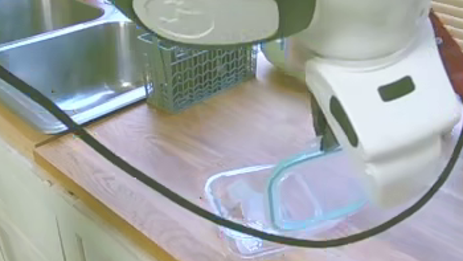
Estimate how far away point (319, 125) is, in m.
0.474
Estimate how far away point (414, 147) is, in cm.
32.1
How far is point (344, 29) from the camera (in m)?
0.279
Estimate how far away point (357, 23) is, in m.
0.273
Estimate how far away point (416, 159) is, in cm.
32.4
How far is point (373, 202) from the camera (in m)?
0.356
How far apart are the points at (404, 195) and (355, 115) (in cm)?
9.1
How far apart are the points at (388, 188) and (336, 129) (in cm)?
6.8
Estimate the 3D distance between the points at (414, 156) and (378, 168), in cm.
2.4
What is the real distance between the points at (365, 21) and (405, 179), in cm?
11.7
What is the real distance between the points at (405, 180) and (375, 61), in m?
0.087
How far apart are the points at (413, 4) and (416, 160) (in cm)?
10.2
